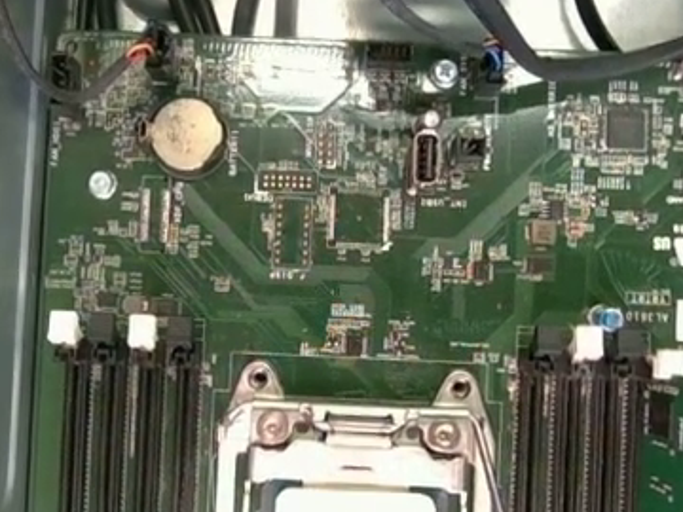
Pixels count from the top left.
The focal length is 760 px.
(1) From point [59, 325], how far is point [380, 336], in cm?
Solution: ~8.5 cm
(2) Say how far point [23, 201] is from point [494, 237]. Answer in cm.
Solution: They're about 12.9 cm apart.
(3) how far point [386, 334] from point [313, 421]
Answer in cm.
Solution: Around 3.1 cm, point to point.
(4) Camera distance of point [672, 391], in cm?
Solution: 19.0 cm.
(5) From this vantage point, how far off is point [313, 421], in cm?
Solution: Approximately 20.1 cm.
